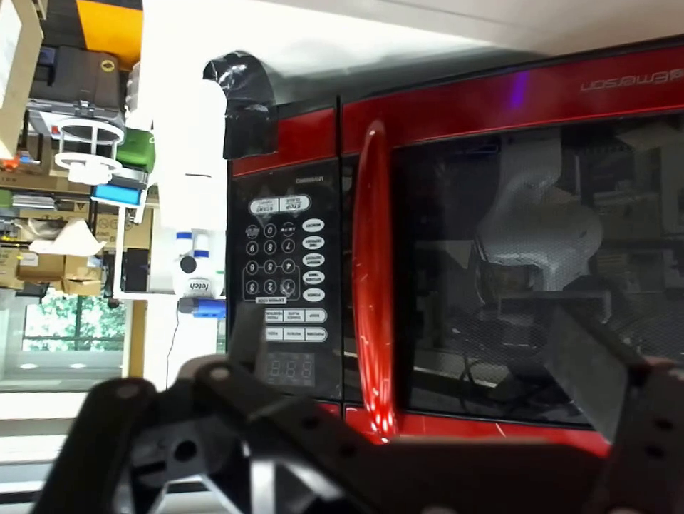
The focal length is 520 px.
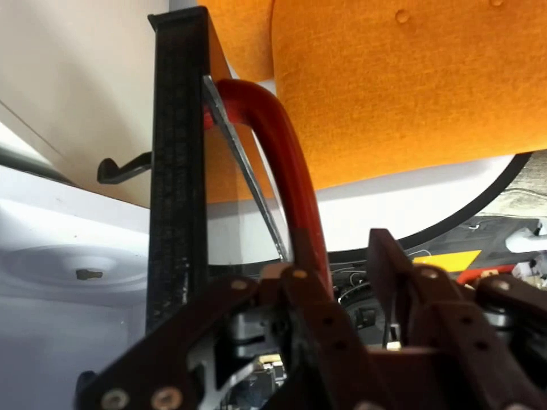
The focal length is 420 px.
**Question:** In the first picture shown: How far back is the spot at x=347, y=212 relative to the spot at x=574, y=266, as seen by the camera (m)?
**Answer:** Approximately 0.051 meters

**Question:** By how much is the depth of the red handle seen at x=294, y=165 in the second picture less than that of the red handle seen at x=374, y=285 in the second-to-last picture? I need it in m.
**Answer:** 0.141 meters

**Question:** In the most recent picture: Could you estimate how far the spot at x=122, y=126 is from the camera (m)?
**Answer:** Approximately 0.516 meters

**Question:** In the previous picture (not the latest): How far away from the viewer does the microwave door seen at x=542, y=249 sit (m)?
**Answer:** Approximately 0.339 meters

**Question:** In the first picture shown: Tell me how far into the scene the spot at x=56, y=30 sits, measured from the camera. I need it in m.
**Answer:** Approximately 2.562 meters

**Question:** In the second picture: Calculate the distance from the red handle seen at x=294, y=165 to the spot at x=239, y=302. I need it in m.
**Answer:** Approximately 0.100 meters

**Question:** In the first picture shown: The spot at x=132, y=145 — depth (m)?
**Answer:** Approximately 3.289 meters

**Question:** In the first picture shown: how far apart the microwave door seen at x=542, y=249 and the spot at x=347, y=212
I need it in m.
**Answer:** Approximately 0.133 meters

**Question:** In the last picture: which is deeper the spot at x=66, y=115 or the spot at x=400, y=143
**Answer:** The spot at x=400, y=143

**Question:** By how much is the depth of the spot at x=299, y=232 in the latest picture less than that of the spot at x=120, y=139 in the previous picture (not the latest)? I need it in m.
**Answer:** 2.708 meters

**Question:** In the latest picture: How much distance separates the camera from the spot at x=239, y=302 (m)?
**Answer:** Approximately 0.111 meters

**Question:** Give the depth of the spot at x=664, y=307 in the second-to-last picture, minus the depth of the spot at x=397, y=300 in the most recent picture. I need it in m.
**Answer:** 0.170 meters

